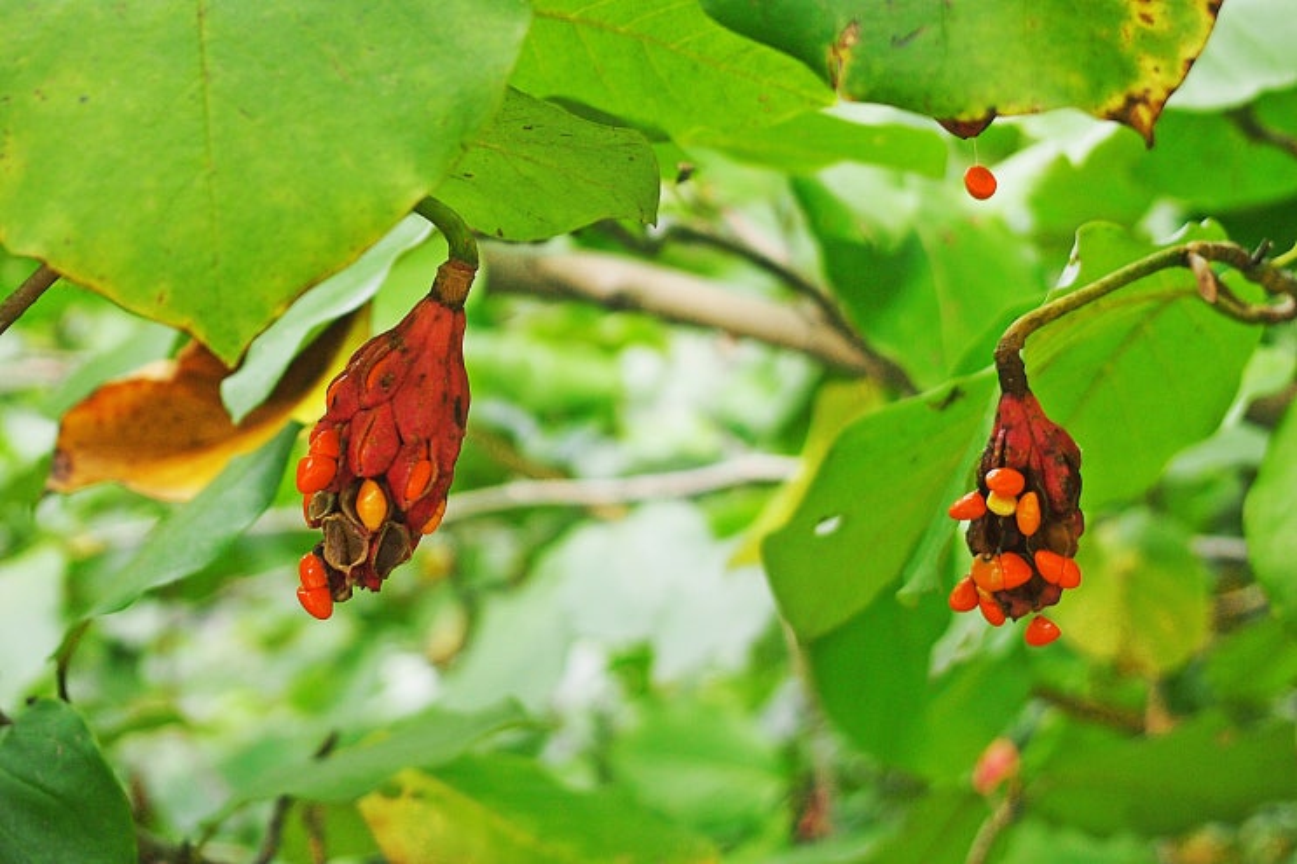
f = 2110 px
| longest extent of the hanging seed pod near (384, 449) | 8cm. |
| distance from camera to the leaf with brown spot near (180, 419) | 56cm. |
| sensor-to-hanging seed pod near (384, 449) distance | 43cm. |
| spatial distance the hanging seed pod near (384, 449) to the leaf with brown spot near (180, 419) | 15cm. |
